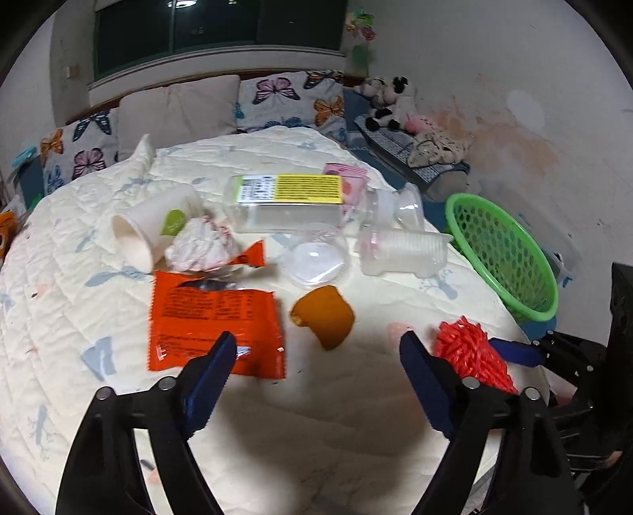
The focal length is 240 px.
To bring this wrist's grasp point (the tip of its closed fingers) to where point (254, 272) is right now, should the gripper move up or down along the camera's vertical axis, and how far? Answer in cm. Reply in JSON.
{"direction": "up", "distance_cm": 3.2}

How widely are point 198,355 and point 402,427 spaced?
0.493ft

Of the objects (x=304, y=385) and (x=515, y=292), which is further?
(x=515, y=292)

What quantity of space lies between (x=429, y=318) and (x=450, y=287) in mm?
53

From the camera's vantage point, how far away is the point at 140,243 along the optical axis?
20.1cm

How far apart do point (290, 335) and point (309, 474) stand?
4.09 inches

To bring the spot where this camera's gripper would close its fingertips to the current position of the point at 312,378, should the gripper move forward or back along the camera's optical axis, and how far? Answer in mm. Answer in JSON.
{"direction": "forward", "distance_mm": 28}

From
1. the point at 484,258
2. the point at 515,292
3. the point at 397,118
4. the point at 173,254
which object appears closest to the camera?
the point at 173,254

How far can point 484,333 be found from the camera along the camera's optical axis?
14.9 cm

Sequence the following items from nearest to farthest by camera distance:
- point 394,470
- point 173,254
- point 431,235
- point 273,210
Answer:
point 394,470
point 173,254
point 431,235
point 273,210

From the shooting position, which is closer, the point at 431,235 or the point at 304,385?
the point at 304,385

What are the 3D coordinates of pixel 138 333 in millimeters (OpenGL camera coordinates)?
(-147, -53, -159)

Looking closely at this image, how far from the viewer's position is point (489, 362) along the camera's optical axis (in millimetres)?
134

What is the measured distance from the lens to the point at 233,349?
103 millimetres

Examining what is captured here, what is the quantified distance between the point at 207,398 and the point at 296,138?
50.9 centimetres

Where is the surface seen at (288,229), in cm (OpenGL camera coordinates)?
(-2.8, 4.2, -24.9)

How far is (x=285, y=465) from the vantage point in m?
0.115

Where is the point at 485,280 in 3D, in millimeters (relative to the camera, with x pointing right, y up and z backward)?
(205, -13, -241)

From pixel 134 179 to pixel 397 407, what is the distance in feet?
1.487

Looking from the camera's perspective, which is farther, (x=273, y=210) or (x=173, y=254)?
(x=273, y=210)

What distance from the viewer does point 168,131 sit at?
0.774m

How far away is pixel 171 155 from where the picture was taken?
38.1 centimetres

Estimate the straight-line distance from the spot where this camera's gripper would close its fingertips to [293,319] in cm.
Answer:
4.8

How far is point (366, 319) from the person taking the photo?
0.195m

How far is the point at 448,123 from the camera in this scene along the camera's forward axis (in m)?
0.923

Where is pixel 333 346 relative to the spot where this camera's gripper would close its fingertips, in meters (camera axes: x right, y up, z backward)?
(0.014, -0.022, -0.043)

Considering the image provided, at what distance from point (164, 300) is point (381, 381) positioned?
0.173 metres
